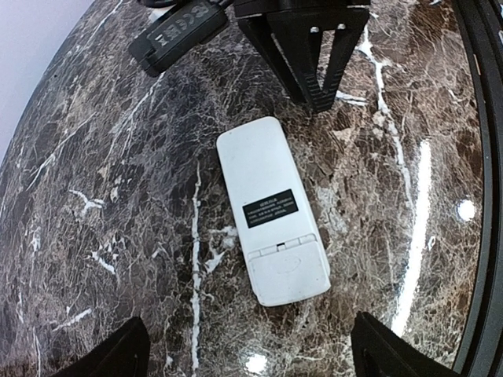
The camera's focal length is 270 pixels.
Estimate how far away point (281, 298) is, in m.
0.16
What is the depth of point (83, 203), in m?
0.27
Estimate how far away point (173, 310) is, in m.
0.20
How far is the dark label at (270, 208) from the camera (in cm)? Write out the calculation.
Real size ≈ 3.6 cm
Opposite edges: (246, 217), (294, 200)
Size in the image = √((294 - 246)² + (217 - 200)²) = 51 px
Distance = focal length · real size / size in the image = 270 · 3.6 / 51 = 19.1 cm
